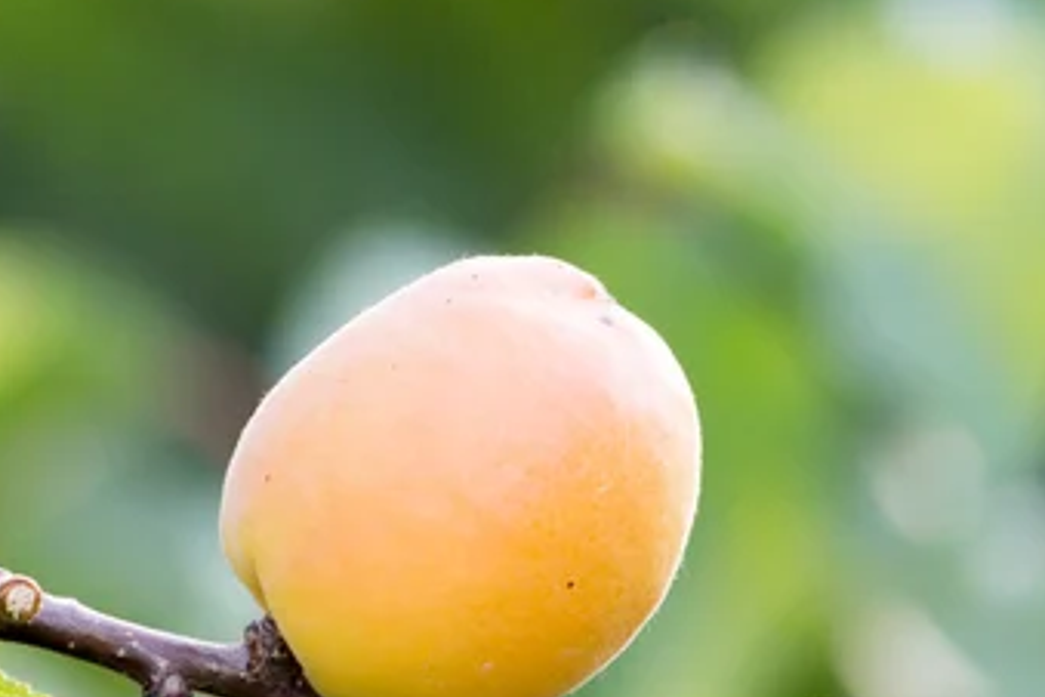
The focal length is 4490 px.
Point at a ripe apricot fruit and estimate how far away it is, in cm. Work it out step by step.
Location: (470, 494)
Edges: (297, 649), (648, 328)
Apparent size = sqrt((648 - 297)^2 + (649 - 328)^2) = 476 px
Actual size ≈ 4.8 cm
Depth = focal length * actual size / apparent size = 4490 * 4.8 / 476 = 45.3 cm
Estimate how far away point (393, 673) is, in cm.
45.6
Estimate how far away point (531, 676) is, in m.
0.458
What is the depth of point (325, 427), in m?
0.454
